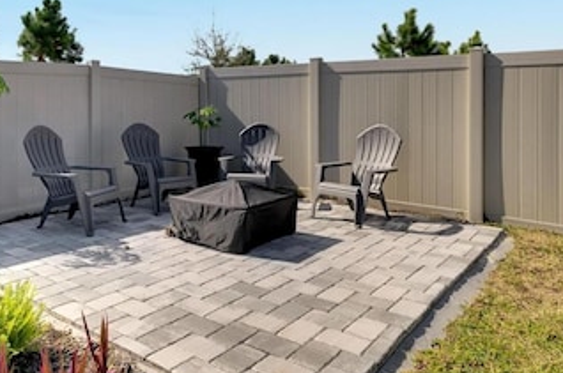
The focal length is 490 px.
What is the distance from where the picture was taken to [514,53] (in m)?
5.18

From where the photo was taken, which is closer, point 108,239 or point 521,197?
point 108,239

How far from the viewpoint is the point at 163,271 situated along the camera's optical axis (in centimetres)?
374

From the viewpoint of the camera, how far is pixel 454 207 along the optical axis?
5.75 m

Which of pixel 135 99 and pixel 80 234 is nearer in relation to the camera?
pixel 80 234

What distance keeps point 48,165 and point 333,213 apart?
128 inches

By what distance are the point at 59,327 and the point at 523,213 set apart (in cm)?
461

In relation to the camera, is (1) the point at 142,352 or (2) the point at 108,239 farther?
(2) the point at 108,239

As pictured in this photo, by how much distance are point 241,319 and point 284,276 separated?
2.63 ft

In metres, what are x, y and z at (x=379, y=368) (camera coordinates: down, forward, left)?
(0.87, 2.64, -0.46)

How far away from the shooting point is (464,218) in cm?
566

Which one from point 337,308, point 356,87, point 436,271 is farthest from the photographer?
point 356,87

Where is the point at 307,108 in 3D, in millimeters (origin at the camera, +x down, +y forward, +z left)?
(-1060, 6470, -305)

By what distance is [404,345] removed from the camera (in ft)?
9.55

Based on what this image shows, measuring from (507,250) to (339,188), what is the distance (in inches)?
61.6

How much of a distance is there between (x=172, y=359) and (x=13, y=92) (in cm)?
389

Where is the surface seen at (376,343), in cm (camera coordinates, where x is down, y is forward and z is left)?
(80, 278, -47)

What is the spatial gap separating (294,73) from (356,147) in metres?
1.38

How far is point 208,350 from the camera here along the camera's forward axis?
259cm

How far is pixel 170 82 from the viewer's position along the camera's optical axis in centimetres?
682

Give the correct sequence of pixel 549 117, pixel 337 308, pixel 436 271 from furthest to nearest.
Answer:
1. pixel 549 117
2. pixel 436 271
3. pixel 337 308

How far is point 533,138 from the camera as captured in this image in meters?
5.27

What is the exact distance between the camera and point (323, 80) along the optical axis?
20.7 ft
